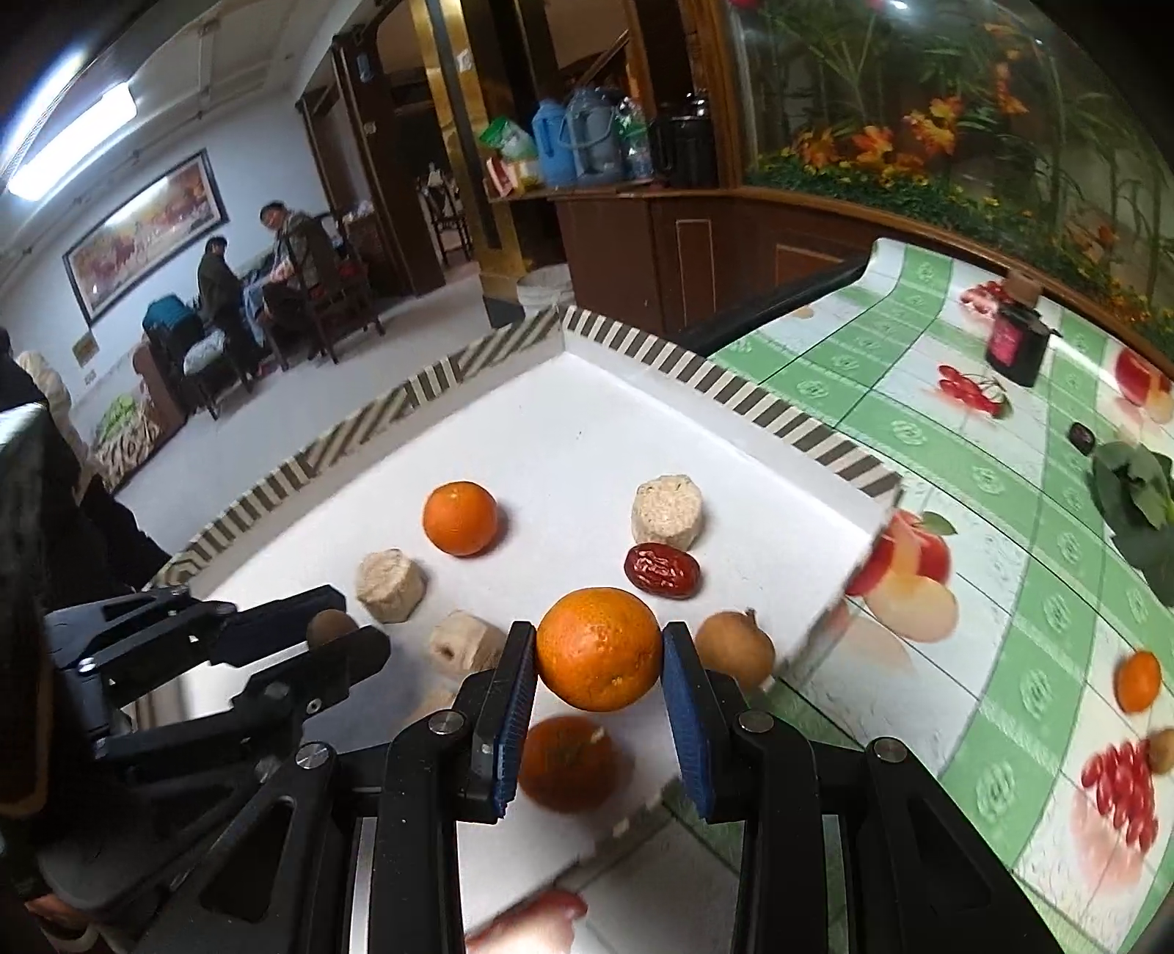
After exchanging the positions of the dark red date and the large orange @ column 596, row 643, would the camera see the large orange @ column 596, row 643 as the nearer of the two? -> no
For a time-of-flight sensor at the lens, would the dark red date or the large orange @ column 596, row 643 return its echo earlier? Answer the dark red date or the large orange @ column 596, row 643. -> the large orange
